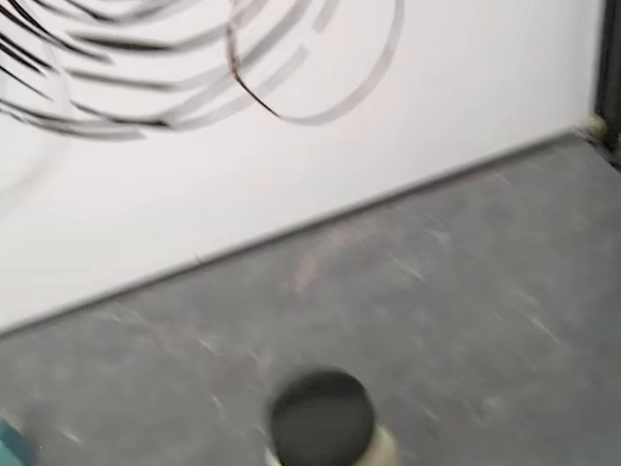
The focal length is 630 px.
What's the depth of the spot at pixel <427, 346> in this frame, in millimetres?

The camera is 422 mm from the spot at pixel <427, 346>.

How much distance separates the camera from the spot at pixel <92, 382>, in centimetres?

Roughly 44.4 cm.

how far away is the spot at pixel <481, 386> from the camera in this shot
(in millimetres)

I'd say 387 mm.

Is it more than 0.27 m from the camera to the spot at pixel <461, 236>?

yes

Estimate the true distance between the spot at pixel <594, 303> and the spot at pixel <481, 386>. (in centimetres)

10.1 cm

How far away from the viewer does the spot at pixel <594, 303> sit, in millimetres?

About 431 mm.

